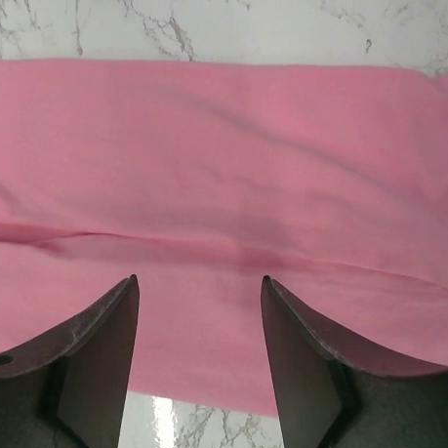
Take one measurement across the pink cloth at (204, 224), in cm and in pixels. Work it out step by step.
Real size ≈ 23.0 cm
Edge pixels: (202, 402), (206, 65)
Size in pixels = √((206 − 202)² + (402 − 65)²) = 337 px
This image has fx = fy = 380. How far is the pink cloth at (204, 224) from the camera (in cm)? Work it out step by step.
Distance from the camera = focal length × real size ÷ size in pixels = 380 × 23.0 ÷ 337 = 25.9 cm
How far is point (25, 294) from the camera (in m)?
0.279
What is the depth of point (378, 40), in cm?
24.5
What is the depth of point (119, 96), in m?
0.277
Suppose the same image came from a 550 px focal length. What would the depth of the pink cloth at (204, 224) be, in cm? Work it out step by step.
Distance from the camera = focal length × real size ÷ size in pixels = 550 × 23.0 ÷ 337 = 37.5 cm
